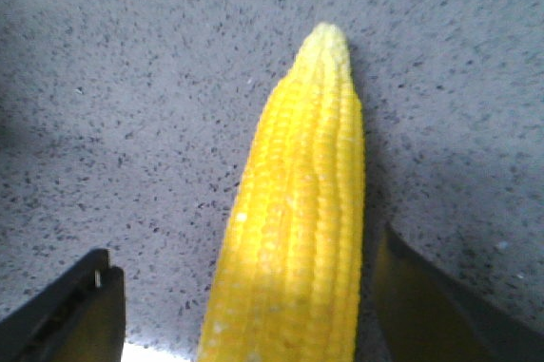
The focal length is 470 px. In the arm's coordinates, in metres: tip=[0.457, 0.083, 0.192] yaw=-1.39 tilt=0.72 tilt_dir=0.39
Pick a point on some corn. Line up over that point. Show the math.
Corn: pixel (279, 329)
Spot straight below the gripper: (269, 288)
Offset right in the image ≈ 0.003 m
Offset up in the image ≈ -0.012 m
Image right, in the arm's axes = (cos(yaw), sin(yaw)) = (cos(-1.39), sin(-1.39)) = (0.180, -0.984)
Image up, in the arm's axes = (-sin(yaw), cos(yaw)) = (0.984, 0.180)
Move = offset right × image right + offset up × image up = 0.003 × (0.180, -0.984) + (-0.012) × (0.984, 0.180) = (-0.011, -0.005) m
Target = tip + move = (0.457, 0.083) + (-0.011, -0.005) = (0.446, 0.078) m
Distance to move = √((-0.011)² + (-0.005)²) = 0.012 m
Lined up to begin with (within 0.02 m)? 0.012 < 0.02, so yes
